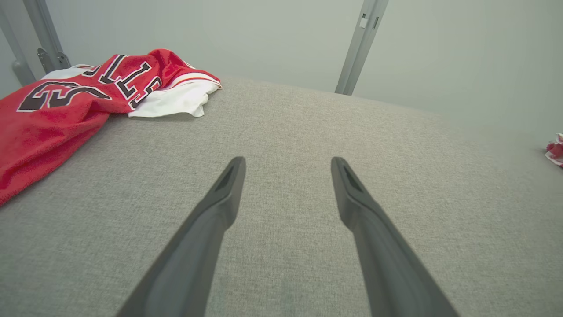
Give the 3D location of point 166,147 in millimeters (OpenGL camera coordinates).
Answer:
(-124, 4, -229)

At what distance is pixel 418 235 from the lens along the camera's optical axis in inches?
7.82

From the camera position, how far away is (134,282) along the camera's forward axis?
0.141 metres

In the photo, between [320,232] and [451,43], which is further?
[451,43]

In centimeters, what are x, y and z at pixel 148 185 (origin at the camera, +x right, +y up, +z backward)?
(-12.1, -3.1, -19.3)

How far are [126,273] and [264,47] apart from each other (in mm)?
627

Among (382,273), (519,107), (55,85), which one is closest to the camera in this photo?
(382,273)

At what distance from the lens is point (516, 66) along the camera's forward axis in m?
0.587

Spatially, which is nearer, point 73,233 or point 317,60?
point 73,233

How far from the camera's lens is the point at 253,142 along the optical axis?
256 mm

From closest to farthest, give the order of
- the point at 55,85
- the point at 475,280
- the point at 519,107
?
the point at 475,280
the point at 55,85
the point at 519,107

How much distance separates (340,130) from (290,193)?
13.9 centimetres

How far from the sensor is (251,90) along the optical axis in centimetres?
36.4

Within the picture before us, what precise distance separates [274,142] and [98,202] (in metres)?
0.178

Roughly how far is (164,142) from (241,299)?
0.175 metres

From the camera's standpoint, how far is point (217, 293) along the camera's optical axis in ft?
0.478

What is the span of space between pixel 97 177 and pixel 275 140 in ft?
0.594

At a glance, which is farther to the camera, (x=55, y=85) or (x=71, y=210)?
(x=55, y=85)

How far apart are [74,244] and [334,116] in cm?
32.4

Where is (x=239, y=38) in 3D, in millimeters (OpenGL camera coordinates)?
(-120, 326, -615)

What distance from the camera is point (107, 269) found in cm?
14.3

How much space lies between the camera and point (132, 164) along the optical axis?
206mm

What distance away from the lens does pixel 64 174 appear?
187mm
